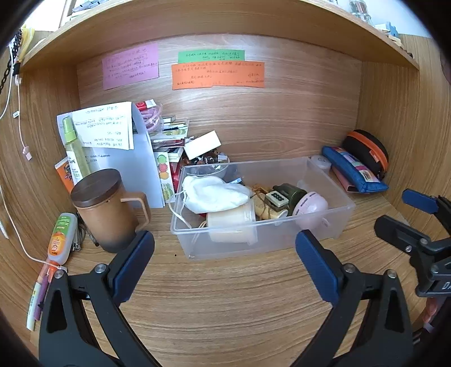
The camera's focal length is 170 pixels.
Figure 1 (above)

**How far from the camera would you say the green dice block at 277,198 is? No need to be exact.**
Approx. 0.27 m

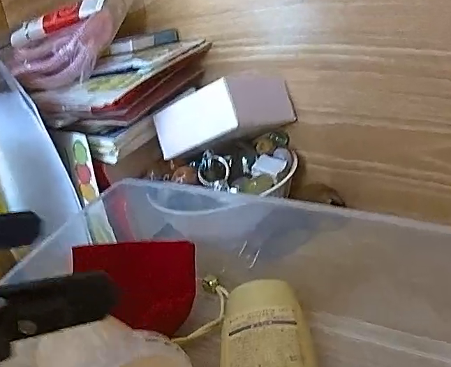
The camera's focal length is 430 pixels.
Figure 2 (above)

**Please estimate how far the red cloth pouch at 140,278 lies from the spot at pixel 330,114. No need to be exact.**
Approx. 0.17 m

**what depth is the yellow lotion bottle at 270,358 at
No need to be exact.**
Approx. 0.19 m

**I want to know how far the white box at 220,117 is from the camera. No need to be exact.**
Approx. 0.27 m

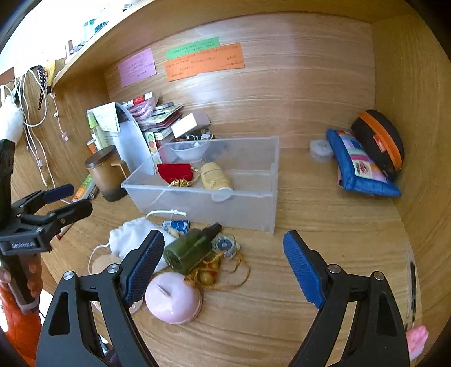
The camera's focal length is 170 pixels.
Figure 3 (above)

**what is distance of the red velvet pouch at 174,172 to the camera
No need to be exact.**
Approx. 0.36 m

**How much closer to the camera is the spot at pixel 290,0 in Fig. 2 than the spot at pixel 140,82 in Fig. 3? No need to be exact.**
0.12 m

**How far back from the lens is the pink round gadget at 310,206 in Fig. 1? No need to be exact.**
Approx. 0.23 m

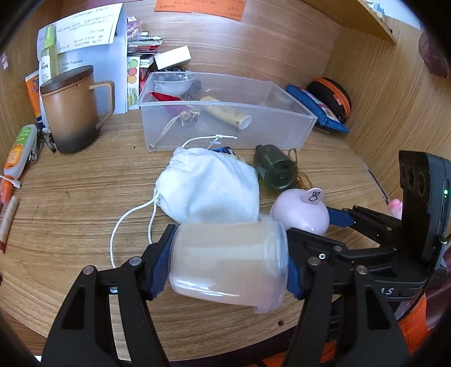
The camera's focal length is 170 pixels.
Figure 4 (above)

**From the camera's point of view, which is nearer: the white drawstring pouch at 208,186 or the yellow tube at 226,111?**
The white drawstring pouch

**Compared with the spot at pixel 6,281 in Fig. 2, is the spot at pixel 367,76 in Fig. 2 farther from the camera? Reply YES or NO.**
YES

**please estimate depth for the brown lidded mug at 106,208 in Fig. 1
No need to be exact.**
Approx. 0.19 m

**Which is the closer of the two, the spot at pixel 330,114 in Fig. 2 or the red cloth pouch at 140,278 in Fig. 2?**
The red cloth pouch at 140,278 in Fig. 2

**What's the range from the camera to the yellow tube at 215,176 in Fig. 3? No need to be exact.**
Approx. 0.32 m

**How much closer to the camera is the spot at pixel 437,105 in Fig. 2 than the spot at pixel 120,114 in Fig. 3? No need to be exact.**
0.08 m

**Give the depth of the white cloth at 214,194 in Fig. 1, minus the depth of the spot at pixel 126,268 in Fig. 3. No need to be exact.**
0.16 m

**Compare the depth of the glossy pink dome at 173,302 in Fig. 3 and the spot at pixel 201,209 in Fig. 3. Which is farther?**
The spot at pixel 201,209 in Fig. 3

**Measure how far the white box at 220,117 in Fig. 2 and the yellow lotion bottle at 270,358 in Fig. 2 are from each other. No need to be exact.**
Approx. 0.15 m

